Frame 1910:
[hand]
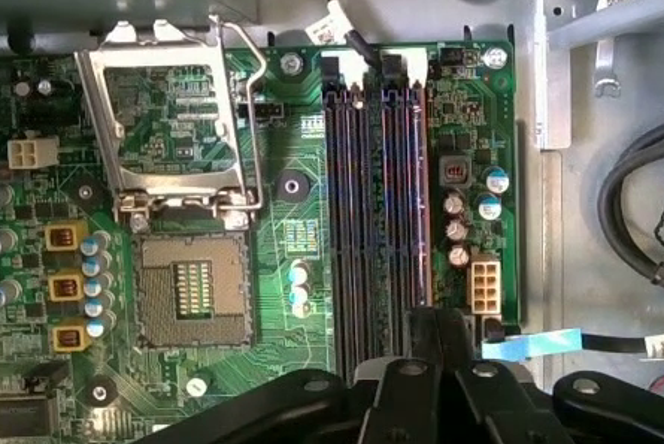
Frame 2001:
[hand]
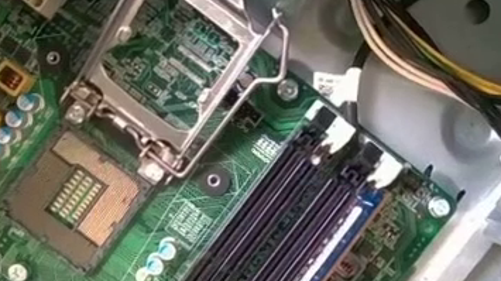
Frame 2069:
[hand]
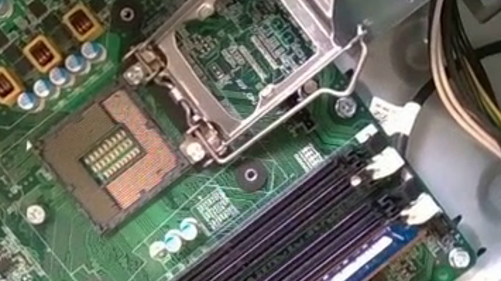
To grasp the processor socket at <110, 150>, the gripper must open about 41 millimeters.
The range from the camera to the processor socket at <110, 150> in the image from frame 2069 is 210 millimeters.
